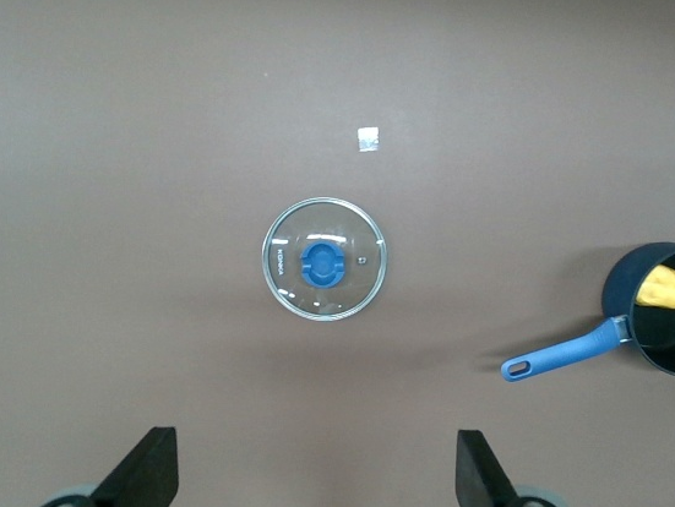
So how far away from us is the potato near (x=662, y=287) in this picture? Answer in a sentence.
That's 0.612 metres.

Tell me how far into the scene the lid near (x=325, y=259) sits, measured from the camera. Tell me briefly.
Looks like 0.622 metres.

Out of the spot at pixel (x=282, y=129) and the spot at pixel (x=139, y=463), which one is the farther away? Answer in a sentence.
The spot at pixel (x=282, y=129) is more distant.

From the lid near (x=325, y=259), how far is the spot at pixel (x=504, y=172)? Tell me briefly.
Around 0.270 metres.

Checking: how far is the spot at pixel (x=507, y=232) from my camera right now? Tell me briefly.
0.650 metres from the camera.

What distance is the spot at pixel (x=386, y=158) from the camera at? Tell me briefly.
0.643 metres, roughly.

Estimate the camera's range to the spot at pixel (x=199, y=330). Answer in a sentence.
It's about 0.685 metres away.

